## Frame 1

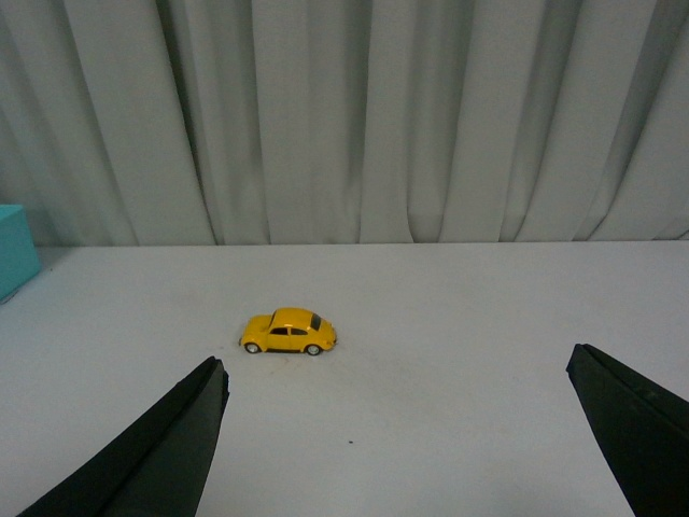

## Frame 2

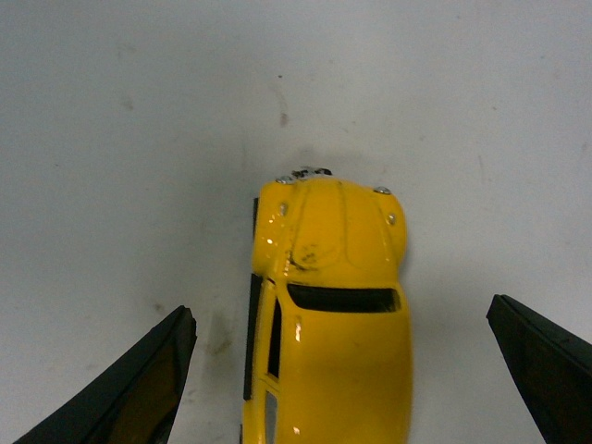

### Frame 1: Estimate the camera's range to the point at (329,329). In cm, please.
about 48.1cm

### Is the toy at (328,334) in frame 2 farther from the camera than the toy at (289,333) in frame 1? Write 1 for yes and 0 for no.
0

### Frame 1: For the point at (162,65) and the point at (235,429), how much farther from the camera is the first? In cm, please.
about 12.8cm

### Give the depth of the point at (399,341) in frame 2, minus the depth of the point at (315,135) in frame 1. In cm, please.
-48.5cm

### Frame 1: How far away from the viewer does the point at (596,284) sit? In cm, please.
about 61.4cm

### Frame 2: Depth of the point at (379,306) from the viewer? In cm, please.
about 10.2cm

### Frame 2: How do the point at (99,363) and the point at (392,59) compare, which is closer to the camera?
the point at (99,363)

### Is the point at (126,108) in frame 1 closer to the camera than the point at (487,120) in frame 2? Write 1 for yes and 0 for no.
0

